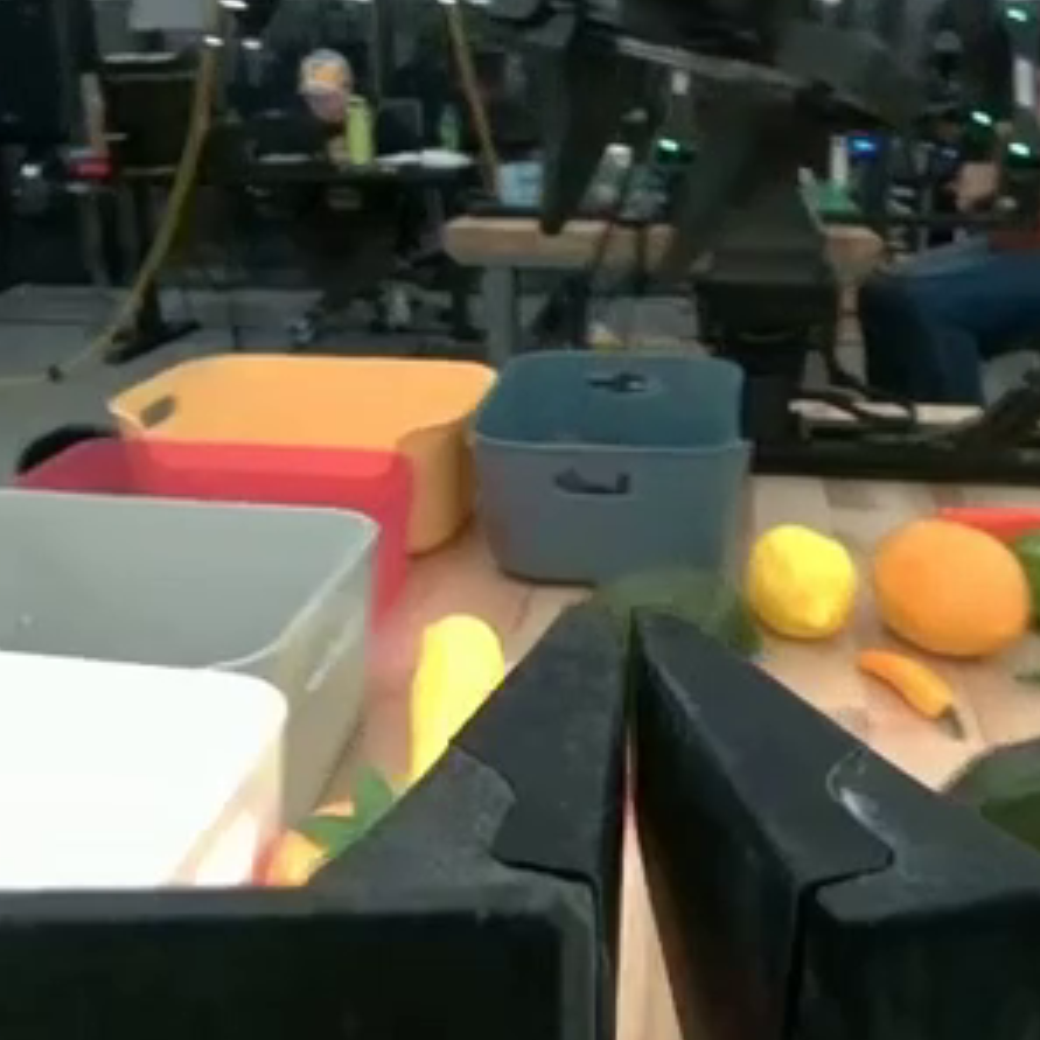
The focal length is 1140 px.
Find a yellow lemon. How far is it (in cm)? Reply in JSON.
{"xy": [796, 569], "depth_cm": 51.6}
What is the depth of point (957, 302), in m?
2.270
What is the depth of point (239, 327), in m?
4.442
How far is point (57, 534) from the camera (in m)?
0.488
